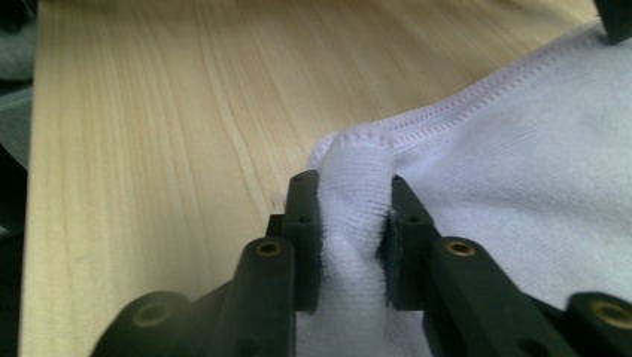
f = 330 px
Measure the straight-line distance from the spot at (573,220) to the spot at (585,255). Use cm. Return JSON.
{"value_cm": 1.0}
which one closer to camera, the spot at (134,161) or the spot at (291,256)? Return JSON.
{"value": "spot at (291,256)"}
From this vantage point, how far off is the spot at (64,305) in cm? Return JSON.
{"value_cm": 10.8}
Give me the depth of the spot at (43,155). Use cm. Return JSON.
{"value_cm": 13.8}
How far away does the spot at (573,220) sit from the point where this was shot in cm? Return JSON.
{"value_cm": 9.8}
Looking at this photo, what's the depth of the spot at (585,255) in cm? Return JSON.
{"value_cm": 9.3}
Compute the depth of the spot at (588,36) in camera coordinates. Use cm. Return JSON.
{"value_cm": 13.2}
